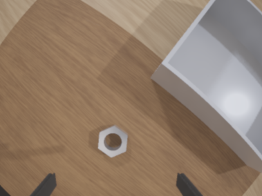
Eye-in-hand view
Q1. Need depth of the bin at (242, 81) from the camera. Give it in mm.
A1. Depth: 262 millimeters.

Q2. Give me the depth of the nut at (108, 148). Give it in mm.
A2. Approximately 241 millimeters.

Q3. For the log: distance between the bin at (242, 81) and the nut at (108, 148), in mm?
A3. Close to 245 millimeters.

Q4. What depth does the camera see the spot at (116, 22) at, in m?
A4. Looks like 0.265 meters.

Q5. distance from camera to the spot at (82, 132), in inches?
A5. The depth is 10.0 inches.

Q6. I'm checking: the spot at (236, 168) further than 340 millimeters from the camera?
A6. no

